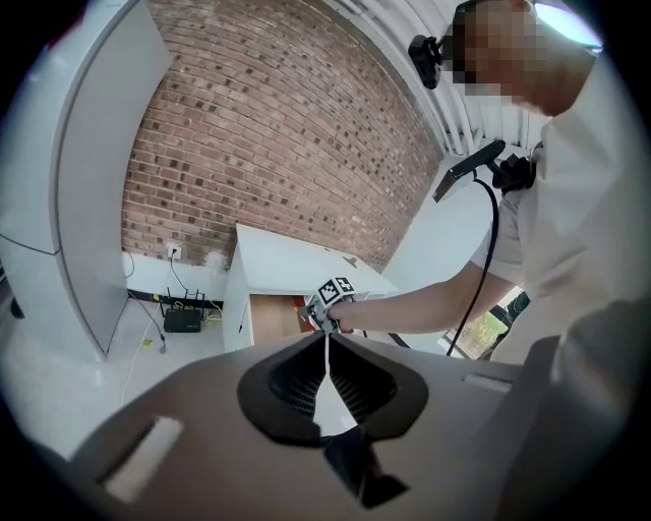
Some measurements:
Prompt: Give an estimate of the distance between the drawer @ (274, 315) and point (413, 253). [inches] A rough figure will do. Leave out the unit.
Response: 76

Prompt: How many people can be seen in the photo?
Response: There is one person in the photo.

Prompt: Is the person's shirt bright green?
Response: No, the shirt is white.

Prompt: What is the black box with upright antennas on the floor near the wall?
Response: It looks like a wireless router.

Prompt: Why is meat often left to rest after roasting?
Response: Resting helps the meat keep more of its juices when it is cut.

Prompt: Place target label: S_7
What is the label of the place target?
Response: The place target's label is S_7.

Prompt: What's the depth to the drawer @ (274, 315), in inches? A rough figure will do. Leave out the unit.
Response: 28

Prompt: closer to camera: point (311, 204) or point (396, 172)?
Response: point (311, 204)

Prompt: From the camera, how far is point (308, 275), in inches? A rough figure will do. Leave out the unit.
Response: 30

